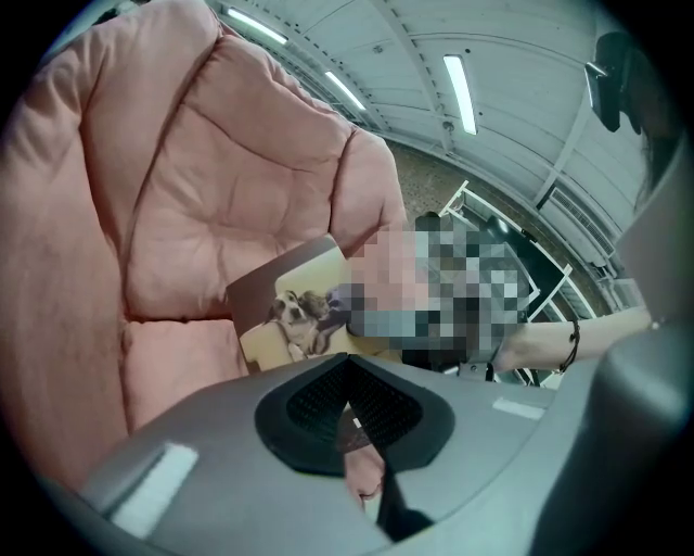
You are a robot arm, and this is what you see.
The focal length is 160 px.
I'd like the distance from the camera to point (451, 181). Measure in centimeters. That's 288.5 cm.
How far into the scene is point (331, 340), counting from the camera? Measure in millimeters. It's roughly 145 mm from the lens.
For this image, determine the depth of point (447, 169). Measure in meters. Roughly 2.931 m.
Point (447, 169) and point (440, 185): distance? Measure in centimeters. Straight line: 42.3 cm.
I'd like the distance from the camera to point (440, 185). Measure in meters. It's about 3.024 m away.
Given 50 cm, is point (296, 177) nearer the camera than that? yes
